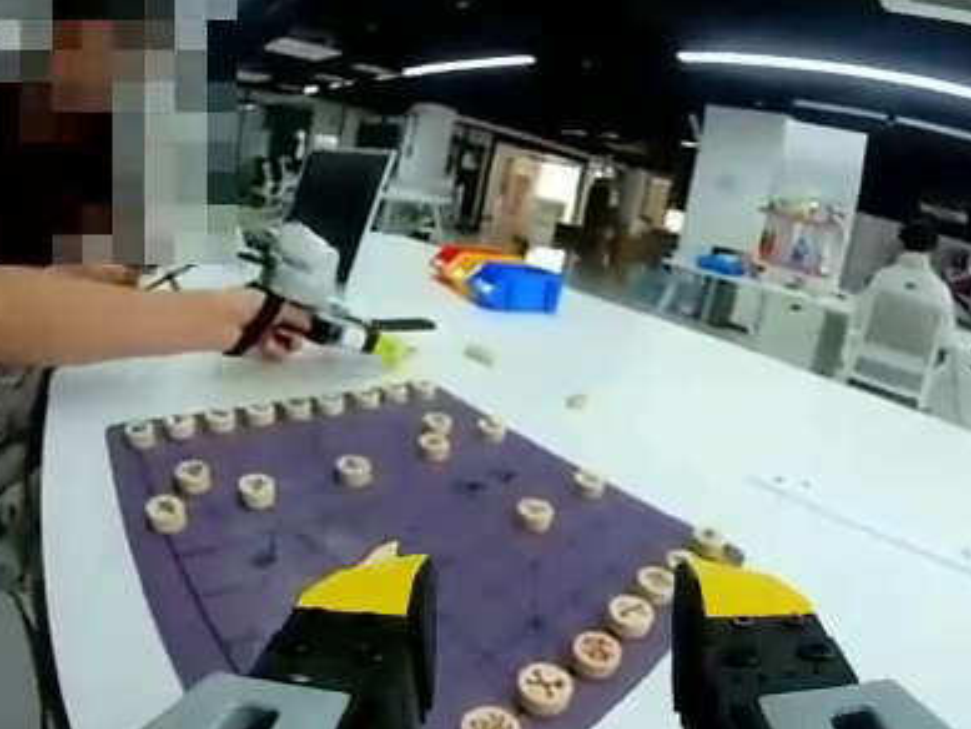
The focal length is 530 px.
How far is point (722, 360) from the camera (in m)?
0.98
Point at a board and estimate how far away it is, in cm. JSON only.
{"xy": [223, 582], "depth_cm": 22.7}
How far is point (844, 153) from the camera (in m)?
3.59
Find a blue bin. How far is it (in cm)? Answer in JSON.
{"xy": [500, 288], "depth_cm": 101.3}
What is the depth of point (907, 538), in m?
0.40
